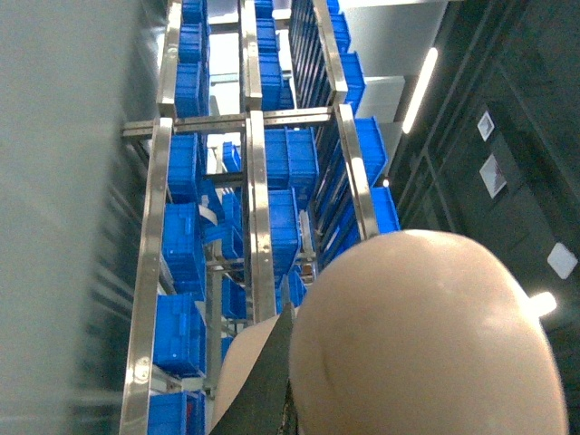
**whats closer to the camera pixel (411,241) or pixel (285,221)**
Looks like pixel (411,241).

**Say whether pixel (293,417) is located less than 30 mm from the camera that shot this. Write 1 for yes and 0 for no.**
0

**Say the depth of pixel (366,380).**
68 mm or so.

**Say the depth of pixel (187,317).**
1709 mm or so.

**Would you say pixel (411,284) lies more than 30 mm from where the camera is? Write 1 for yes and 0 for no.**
1

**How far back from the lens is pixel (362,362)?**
69 mm.

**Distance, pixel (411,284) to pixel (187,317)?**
~1775 mm

